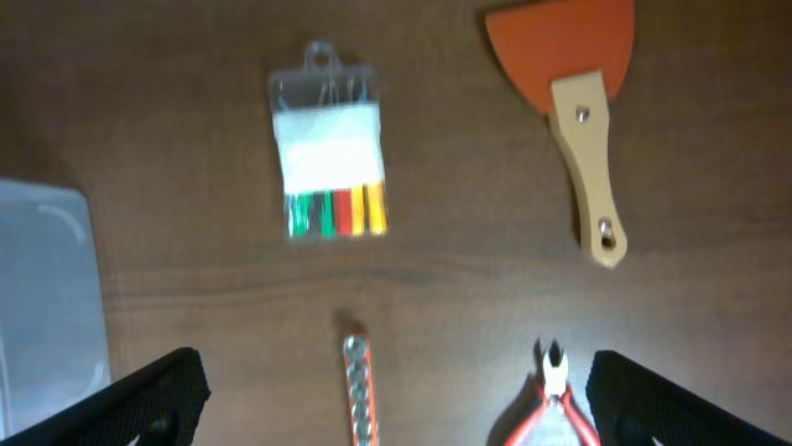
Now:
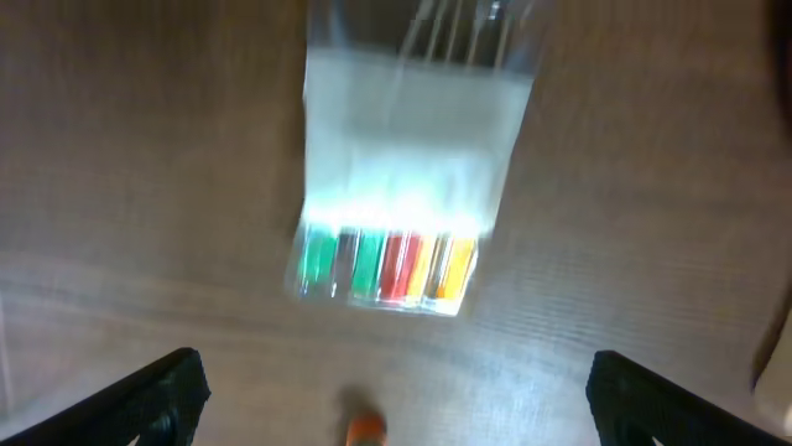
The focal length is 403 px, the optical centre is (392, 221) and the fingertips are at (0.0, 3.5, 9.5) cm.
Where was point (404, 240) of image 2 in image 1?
[340, 193]
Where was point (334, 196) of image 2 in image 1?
[298, 177]
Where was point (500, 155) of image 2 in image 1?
[374, 138]
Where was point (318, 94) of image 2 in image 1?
[281, 133]
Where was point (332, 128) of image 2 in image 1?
[291, 146]
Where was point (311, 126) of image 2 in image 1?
[281, 150]
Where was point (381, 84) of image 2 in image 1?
[308, 119]
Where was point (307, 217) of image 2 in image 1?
[287, 193]
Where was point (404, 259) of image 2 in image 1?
[345, 204]
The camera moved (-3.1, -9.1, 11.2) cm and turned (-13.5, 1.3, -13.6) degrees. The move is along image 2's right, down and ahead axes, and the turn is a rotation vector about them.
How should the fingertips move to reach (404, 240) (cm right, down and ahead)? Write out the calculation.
Match in image 1: (340, 193)
Lens distortion: small
Without the rotation = (340, 193) rotated by (13.5, -1.3, 13.6) degrees = (348, 81)
Disparity in y = 81 - 240 = -159 px
Pixels from centre = 81 - 221 = -140 px
Depth = (focal length * move down - pixels from centre * move ahead) / disparity = (403 * (-9.1) - (-140) * 11.2) / (-159) = (-3667.3 - (-1568)) / (-159) = -2099.3 / (-159) = 13.2 cm
Right of the camera = (x - centre x) * depth / focal length = (404 - 392) * 13.2 / 403 = 0.4 cm
Down from the camera = (y - centre y) * depth / focal length = (240 - 221) * 13.2 / 403 = 0.6 cm
Offset = (right, down, depth) - fingertips = (0.4, 0.6, 13.2) - (0.0, 3.5, 9.5) = (0.4, -2.9, 3.7) cm
If I closed now, would that point be between the fingertips? no
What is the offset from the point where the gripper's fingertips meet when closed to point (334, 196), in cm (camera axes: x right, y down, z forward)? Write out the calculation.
Match in image 1: (298, 177)
Lens distortion: small
Without the rotation = (298, 177) rotated by (13.5, -1.3, 13.6) degrees = (308, 53)
Disparity in y = 53 - 196 = -143 px
Pixels from centre = 53 - 221 = -168 px
Depth = (focal length * move down - pixels from centre * move ahead) / disparity = (403 * (-9.1) - (-168) * 11.2) / (-143) = (-3667.3 - (-1881.6)) / (-143) = -1785.7 / (-143) = 12.5 cm
Right of the camera = (x - centre x) * depth / focal length = (334 - 392) * 12.5 / 403 = -1.8 cm
Down from the camera = (y - centre y) * depth / focal length = (196 - 221) * 12.5 / 403 = -0.8 cm
Offset = (right, down, depth) - fingertips = (-1.8, -0.8, 12.5) - (0.0, 3.5, 9.5) = (-1.8, -4.3, 3.0) cm
If I closed now, would that point be between the fingertips? no
